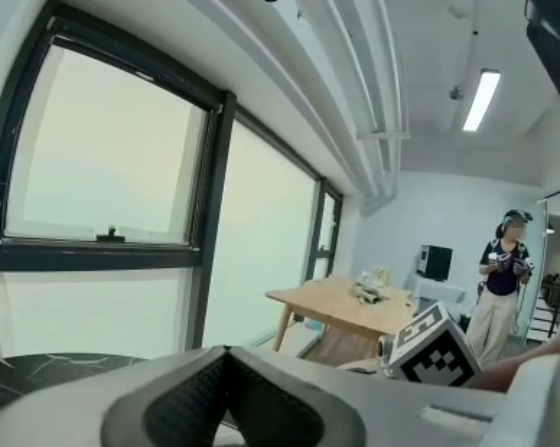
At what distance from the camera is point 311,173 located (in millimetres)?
2266

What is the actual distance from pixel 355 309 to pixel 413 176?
3.31 meters

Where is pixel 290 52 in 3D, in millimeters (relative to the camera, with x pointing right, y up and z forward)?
(100, 917, 1041)

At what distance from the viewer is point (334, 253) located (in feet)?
10.52

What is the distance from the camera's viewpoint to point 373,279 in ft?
5.06

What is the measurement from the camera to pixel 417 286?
116.96 inches

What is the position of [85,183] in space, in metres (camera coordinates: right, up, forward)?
(-0.688, 0.164, 0.587)

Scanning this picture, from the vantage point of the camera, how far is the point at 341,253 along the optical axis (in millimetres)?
3180

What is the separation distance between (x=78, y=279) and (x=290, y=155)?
168.3cm

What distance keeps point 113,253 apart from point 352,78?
59.36 inches

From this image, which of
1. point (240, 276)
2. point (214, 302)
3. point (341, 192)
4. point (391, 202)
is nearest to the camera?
point (214, 302)

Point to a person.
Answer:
(504, 276)

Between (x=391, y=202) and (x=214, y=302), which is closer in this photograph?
(x=214, y=302)

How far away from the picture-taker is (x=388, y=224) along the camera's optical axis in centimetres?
355.6

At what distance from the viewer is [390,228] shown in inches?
139.30

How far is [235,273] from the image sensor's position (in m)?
1.38

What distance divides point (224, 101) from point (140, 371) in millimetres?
1237

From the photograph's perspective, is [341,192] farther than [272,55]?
Yes
